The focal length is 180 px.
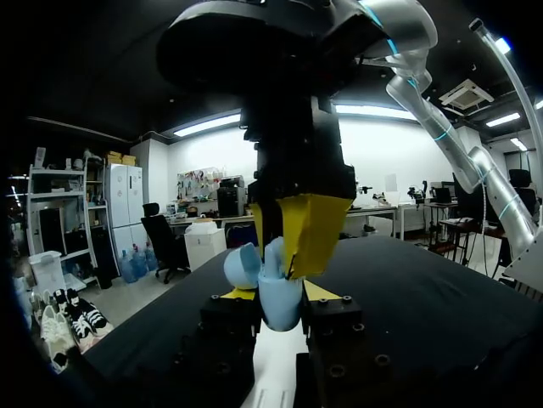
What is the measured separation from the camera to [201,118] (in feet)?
9.006

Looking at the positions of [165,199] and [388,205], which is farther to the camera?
[165,199]

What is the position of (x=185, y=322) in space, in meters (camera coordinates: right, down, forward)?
(-0.159, 0.175, 0.218)

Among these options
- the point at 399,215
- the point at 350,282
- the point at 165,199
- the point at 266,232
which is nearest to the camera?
the point at 266,232

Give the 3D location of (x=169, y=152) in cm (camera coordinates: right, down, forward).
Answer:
(-265.2, -142.1, 335.0)

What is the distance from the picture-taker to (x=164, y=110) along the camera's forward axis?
2739 mm

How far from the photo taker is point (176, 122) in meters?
2.750

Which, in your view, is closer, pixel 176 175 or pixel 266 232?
pixel 266 232

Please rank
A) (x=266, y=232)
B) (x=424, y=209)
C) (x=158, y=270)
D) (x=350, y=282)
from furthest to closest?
(x=424, y=209), (x=158, y=270), (x=350, y=282), (x=266, y=232)

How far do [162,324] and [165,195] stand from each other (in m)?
3.903

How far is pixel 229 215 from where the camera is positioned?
2.740 metres

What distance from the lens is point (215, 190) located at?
320.8 centimetres

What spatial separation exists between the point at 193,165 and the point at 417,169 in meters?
4.585

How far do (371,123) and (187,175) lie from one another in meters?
3.851

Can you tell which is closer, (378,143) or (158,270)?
(158,270)

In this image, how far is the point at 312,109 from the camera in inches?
2.43

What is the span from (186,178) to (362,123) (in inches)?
146.44

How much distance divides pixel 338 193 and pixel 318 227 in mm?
14

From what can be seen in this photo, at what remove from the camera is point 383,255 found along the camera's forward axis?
0.450 metres

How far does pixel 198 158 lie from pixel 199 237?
1.994 metres

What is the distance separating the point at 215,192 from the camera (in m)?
3.209

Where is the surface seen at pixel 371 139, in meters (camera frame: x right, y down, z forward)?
(1.650, -1.405, 2.898)

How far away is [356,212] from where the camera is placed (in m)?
2.174
